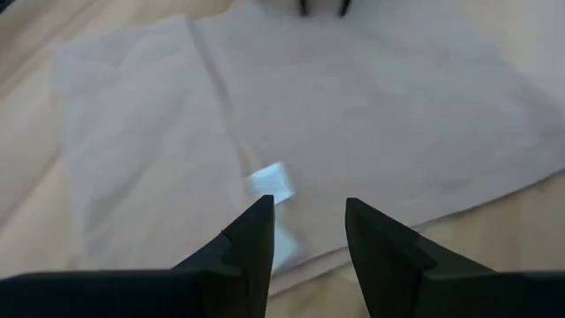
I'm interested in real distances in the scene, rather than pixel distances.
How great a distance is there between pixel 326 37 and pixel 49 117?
0.751 ft

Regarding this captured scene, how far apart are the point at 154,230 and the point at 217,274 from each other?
6.22 inches

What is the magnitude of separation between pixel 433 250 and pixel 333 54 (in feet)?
0.690

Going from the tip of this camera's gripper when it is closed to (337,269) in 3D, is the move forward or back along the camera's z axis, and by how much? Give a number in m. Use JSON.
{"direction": "forward", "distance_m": 0.064}

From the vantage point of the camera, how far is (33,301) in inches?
1.37

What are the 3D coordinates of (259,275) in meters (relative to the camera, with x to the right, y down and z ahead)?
(-0.006, 0.030, 0.075)

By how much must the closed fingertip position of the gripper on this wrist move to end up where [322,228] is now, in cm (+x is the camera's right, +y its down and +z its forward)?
(1.5, 2.5, 7.4)

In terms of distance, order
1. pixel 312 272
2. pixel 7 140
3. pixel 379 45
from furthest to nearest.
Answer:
1. pixel 379 45
2. pixel 7 140
3. pixel 312 272

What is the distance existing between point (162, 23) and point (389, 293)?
0.899 ft

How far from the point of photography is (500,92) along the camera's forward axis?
234mm

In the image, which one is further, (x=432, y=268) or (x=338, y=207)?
(x=338, y=207)

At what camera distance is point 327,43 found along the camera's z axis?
24.9 centimetres

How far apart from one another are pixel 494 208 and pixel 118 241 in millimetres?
247

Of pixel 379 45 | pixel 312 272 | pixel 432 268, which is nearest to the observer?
pixel 432 268

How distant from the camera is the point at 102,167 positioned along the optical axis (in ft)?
0.640

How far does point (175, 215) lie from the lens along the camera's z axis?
0.602 ft

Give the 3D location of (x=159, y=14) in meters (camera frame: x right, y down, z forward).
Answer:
(-0.113, -0.132, 0.257)

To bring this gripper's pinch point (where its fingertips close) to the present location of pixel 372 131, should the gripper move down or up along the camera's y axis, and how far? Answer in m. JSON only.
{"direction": "up", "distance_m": 0.040}

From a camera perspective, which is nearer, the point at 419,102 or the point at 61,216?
the point at 61,216

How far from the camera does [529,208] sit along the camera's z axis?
0.194m

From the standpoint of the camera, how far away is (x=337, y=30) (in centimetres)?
25.6

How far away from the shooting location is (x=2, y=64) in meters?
0.229

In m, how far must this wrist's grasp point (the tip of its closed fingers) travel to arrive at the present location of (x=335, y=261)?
0.082

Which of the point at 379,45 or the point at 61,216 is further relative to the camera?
the point at 379,45

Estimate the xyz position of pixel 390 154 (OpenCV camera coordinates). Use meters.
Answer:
(0.078, -0.005, 0.207)

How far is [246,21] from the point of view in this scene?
0.843 feet

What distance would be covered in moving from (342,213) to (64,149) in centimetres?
19.8
